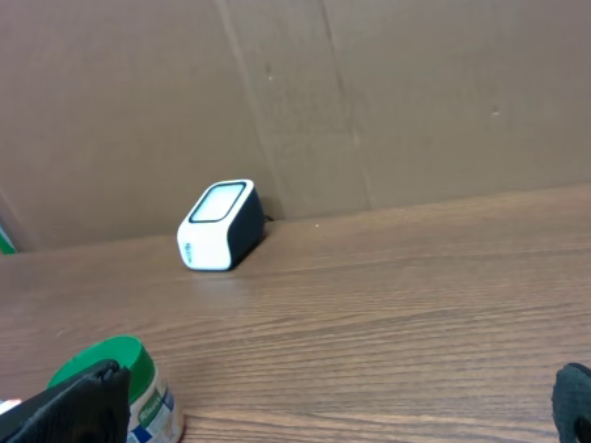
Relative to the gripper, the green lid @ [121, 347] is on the left.
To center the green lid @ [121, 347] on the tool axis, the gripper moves 0.173 m to the left and 0.142 m down.
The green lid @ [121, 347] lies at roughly 0.315 m from the camera.
